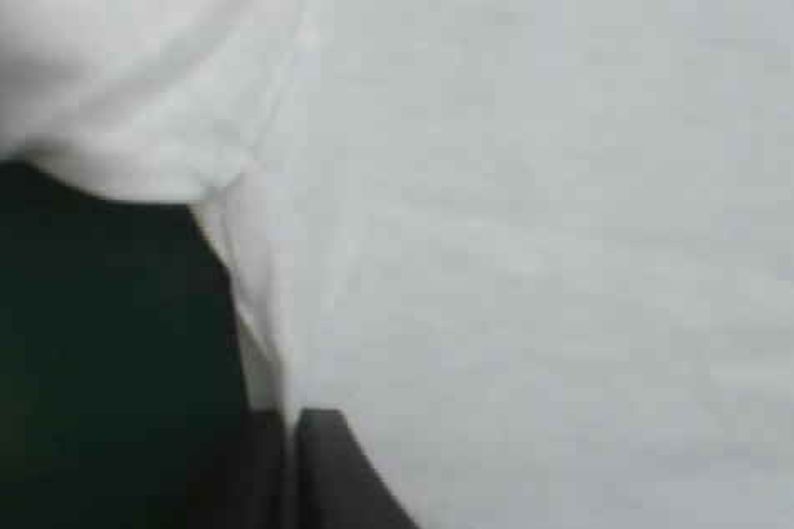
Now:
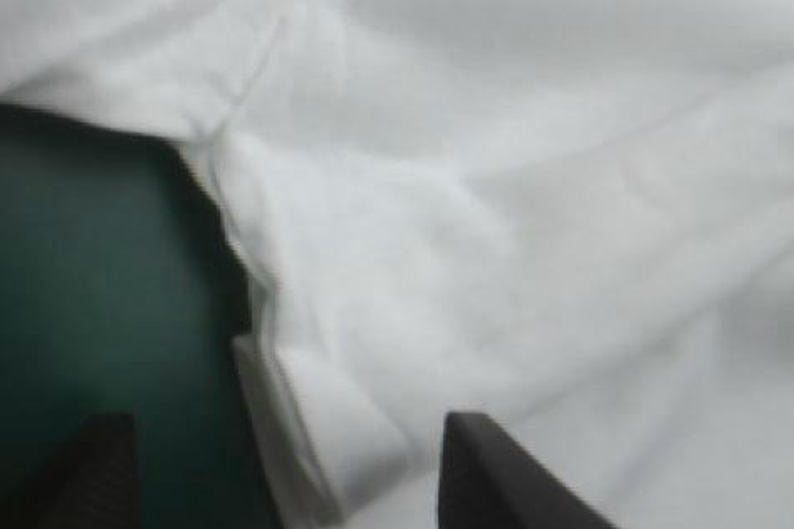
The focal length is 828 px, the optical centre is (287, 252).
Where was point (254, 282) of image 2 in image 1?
moved
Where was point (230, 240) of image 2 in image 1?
moved
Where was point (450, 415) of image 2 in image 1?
on the gripper
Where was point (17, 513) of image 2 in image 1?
on the gripper
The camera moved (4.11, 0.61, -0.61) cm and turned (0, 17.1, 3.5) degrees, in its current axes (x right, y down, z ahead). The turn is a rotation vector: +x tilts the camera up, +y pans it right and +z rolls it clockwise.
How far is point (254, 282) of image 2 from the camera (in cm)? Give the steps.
In image 1: it moved, so can't triangulate
Depth ≈ 13.5 cm
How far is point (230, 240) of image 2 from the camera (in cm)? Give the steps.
In image 1: it moved, so can't triangulate
Depth ≈ 13.3 cm
